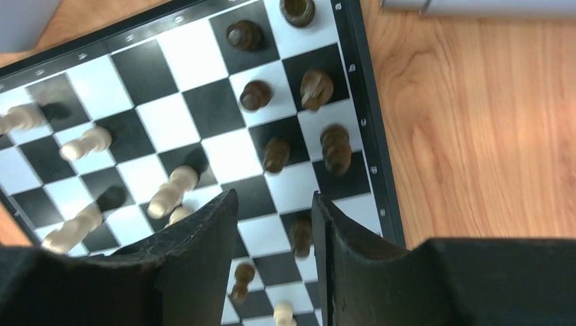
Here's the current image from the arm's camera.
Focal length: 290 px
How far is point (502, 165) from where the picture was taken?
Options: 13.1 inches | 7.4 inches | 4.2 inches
7.4 inches
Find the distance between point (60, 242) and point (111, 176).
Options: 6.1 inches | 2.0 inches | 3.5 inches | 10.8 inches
2.0 inches
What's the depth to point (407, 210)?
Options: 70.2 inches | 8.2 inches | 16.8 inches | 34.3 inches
8.2 inches
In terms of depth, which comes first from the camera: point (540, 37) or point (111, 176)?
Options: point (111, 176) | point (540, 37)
point (540, 37)
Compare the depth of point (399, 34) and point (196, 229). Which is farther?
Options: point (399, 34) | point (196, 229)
point (399, 34)
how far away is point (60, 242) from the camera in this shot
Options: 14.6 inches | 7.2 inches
7.2 inches
